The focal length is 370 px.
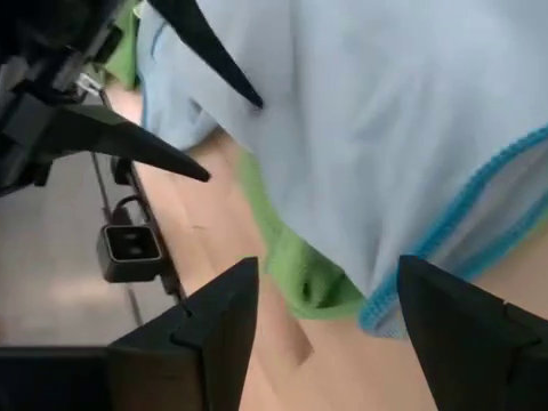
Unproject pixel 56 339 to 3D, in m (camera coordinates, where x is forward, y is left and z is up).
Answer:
(3.207, 1.854, -1.147)

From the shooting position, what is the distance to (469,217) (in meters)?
0.122

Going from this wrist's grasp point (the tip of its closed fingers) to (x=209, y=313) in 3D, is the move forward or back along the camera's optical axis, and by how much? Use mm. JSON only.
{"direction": "back", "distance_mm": 39}

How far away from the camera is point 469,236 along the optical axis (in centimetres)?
12.7

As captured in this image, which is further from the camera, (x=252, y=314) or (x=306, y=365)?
(x=306, y=365)

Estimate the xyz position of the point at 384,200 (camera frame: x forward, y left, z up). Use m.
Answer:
(0.139, -0.042, 0.002)

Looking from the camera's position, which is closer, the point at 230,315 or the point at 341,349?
the point at 230,315

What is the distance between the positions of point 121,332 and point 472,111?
2.584m

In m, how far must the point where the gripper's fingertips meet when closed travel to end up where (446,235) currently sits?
0.047

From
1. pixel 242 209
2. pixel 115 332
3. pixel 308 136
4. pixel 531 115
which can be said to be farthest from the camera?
pixel 115 332

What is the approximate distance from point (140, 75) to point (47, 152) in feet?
0.931

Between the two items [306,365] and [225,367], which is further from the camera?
[306,365]

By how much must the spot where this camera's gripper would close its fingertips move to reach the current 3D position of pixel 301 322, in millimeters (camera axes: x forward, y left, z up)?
(112, -1, -51)

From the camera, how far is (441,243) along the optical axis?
12.6cm

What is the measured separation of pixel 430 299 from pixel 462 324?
1.3 cm

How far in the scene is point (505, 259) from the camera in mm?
144

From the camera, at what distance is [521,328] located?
6.1 cm

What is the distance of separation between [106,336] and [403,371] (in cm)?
271.8

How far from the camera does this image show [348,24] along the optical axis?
16.3 cm

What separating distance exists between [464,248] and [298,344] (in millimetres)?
126

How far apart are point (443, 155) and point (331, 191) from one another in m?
0.046

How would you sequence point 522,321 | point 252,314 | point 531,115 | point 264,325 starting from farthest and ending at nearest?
point 264,325 → point 531,115 → point 252,314 → point 522,321

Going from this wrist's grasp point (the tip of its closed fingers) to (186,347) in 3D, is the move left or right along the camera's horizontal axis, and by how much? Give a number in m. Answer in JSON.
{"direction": "left", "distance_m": 0.029}

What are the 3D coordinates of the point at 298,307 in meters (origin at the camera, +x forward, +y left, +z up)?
(0.175, -0.012, -0.049)

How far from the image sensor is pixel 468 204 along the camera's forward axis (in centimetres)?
12.0

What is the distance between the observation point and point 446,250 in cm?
12.8

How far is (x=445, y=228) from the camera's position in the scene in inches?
4.83
